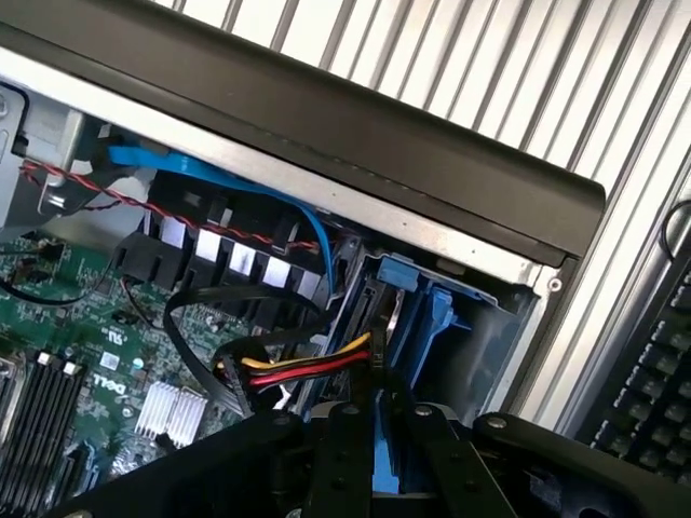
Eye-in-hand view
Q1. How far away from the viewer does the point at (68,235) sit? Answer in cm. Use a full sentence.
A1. The range from the camera to the point at (68,235) is 32.7 cm.

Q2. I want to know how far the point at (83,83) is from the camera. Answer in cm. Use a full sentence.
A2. The distance between the lens and the point at (83,83) is 15.8 cm.

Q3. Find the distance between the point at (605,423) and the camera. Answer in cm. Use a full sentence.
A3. The range from the camera to the point at (605,423) is 32.1 cm.

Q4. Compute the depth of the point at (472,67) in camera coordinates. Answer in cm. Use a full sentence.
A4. The point at (472,67) sits 32.3 cm from the camera.

